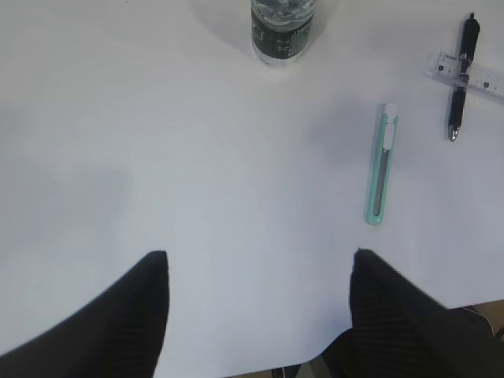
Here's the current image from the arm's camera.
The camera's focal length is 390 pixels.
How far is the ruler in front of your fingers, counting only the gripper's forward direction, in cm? roughly 32.9 centimetres
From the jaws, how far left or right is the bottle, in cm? right 2.1 centimetres
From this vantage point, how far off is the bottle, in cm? roughly 33.7 centimetres
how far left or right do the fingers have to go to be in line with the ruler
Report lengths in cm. right 24.6 centimetres
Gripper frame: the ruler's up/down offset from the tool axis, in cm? up 1.6 centimetres
